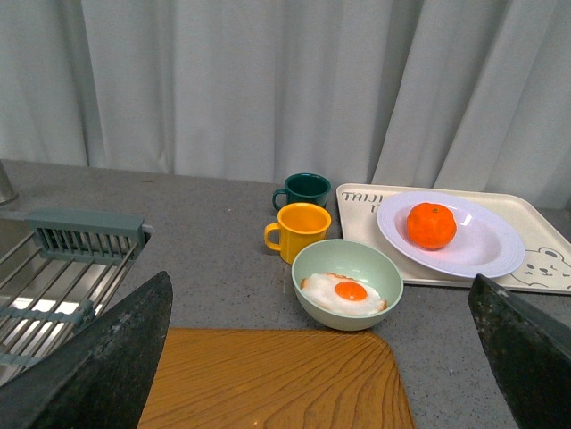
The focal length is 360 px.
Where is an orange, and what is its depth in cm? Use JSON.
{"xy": [431, 223], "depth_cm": 53.8}
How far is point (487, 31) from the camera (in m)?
0.562
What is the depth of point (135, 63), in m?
0.620
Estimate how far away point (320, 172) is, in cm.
71.2
